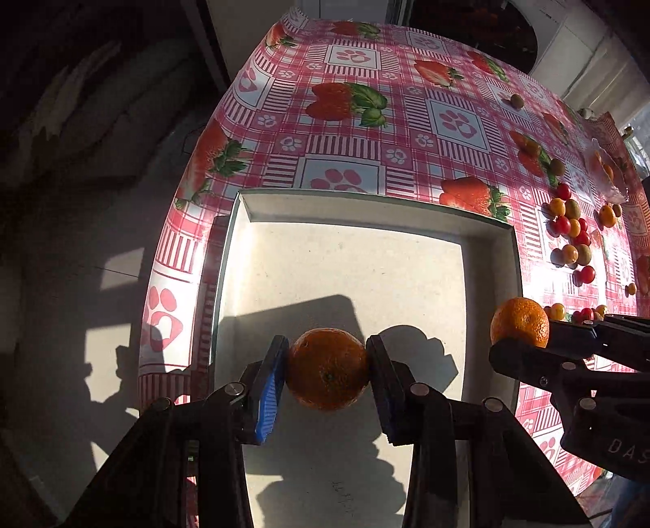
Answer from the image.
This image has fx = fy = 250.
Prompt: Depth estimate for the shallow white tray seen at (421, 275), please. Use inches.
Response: Maybe 7.1 inches.

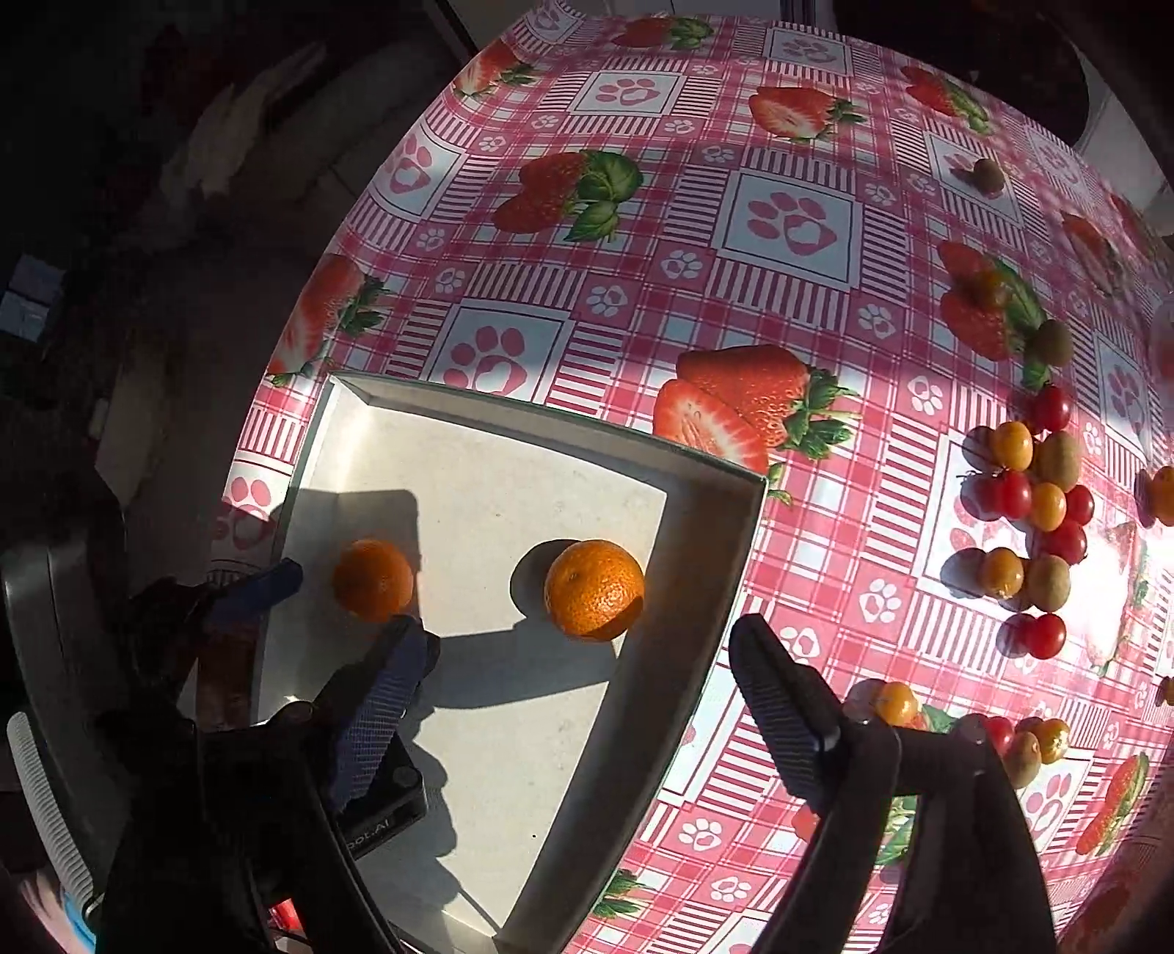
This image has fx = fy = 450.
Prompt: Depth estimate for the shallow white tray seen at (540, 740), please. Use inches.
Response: Maybe 7.1 inches.

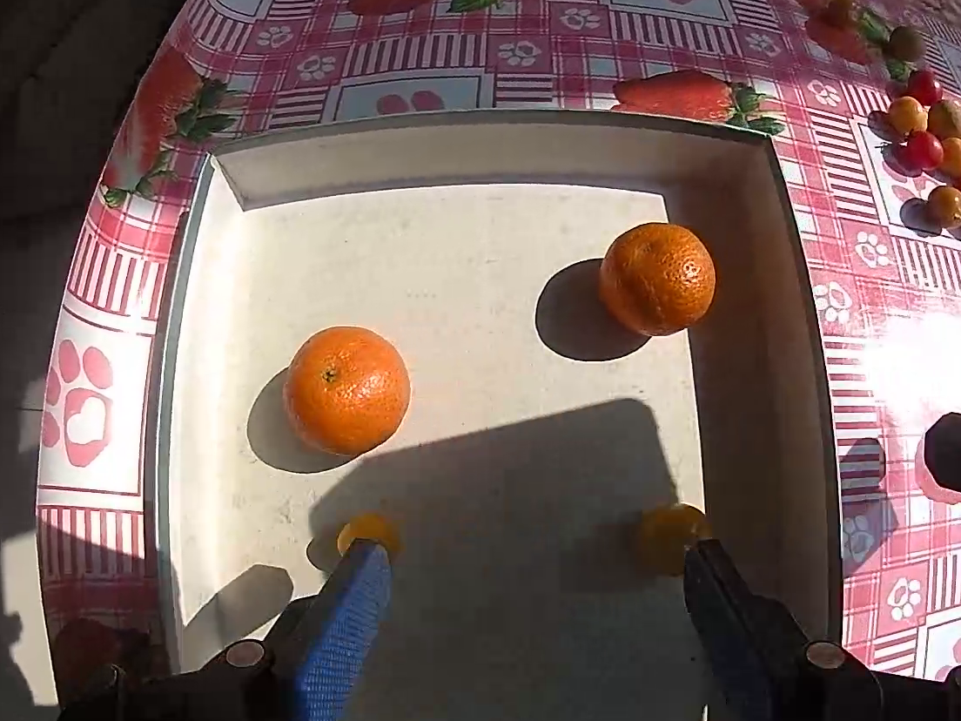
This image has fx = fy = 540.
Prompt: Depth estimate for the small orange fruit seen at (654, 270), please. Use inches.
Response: Maybe 6.2 inches.

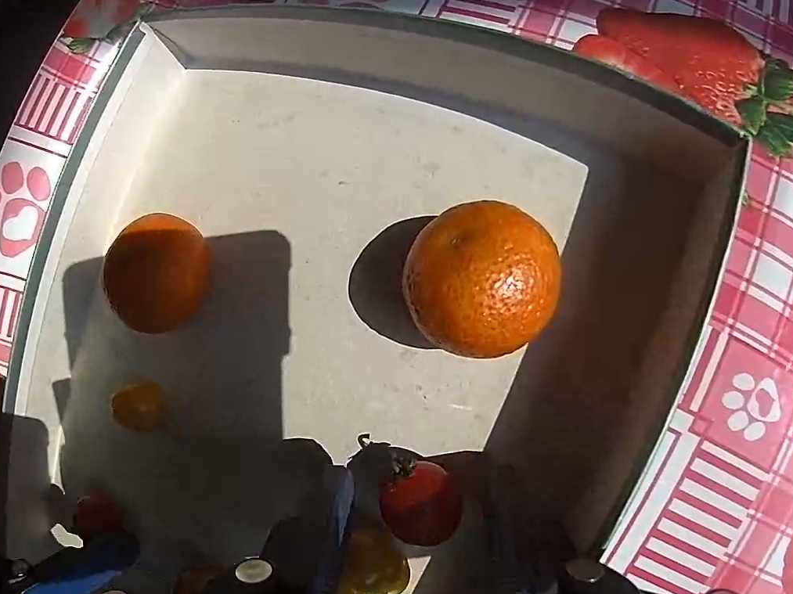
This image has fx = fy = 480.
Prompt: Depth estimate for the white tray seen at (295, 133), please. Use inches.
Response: Maybe 5.9 inches.

